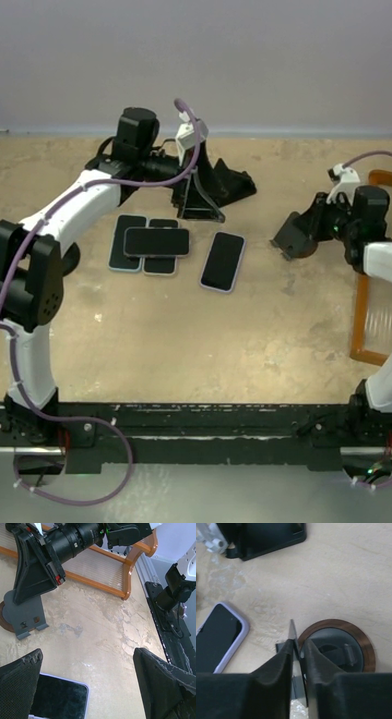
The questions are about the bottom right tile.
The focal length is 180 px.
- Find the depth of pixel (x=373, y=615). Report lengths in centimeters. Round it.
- About 19 centimeters
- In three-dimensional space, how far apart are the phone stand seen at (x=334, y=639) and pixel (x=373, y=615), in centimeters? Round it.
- About 5 centimeters
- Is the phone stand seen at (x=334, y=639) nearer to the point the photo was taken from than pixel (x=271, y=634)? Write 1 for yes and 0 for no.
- 1
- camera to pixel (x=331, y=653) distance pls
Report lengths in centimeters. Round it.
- About 17 centimeters
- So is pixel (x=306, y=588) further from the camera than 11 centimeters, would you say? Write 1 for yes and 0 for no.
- 1
